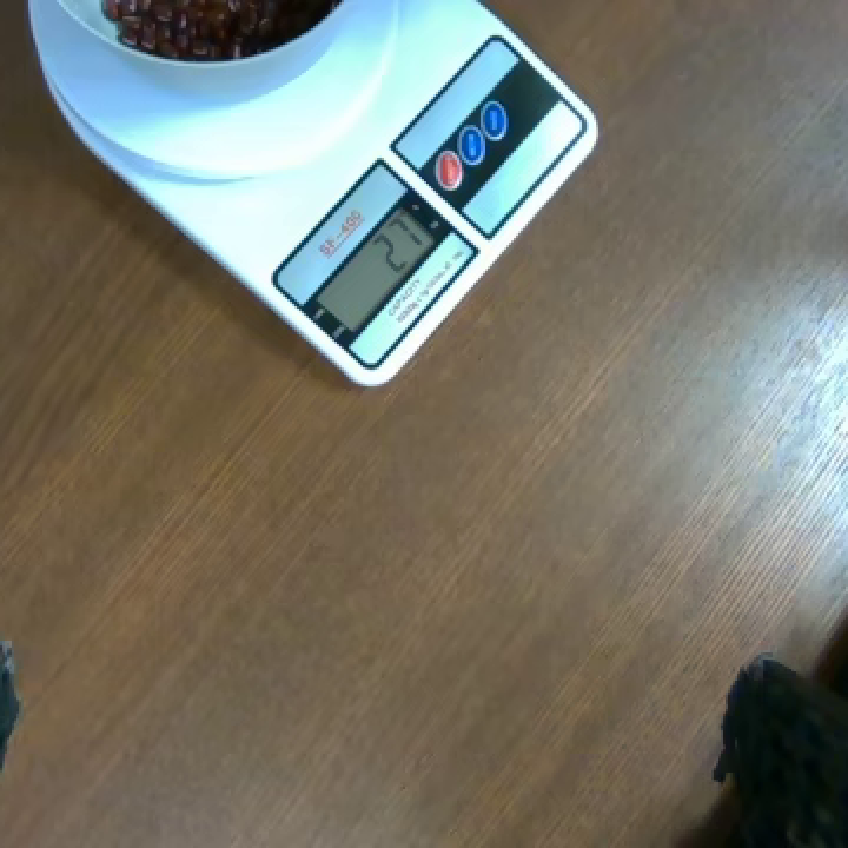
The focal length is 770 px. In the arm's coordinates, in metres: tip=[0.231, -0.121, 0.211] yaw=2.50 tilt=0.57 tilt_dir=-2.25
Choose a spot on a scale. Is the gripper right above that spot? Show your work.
Scale: at (359, 180)
Where the gripper would land: (367, 567)
Error right in the image ≈ -0.005 m
Error up in the image ≈ 0.155 m
Image right, in the arm's axes = (cos(yaw), sin(yaw)) = (cos(2.50), sin(2.50)) = (-0.801, 0.598)
Image up, in the arm's axes = (-sin(yaw), cos(yaw)) = (-0.598, -0.801)
Move = error right * image right + error up * image up = -0.005 * (-0.801, 0.598) + 0.155 * (-0.598, -0.801) = (-0.089, -0.127) m
Goal = tip + move = (0.231, -0.121) + (-0.089, -0.127) = (0.142, -0.248) m
Distance to move = sqrt((-0.089)^2 + (-0.127)^2) = 0.155 m
Lined up (within 0.02 m)? 0.155 >= 0.02, so no
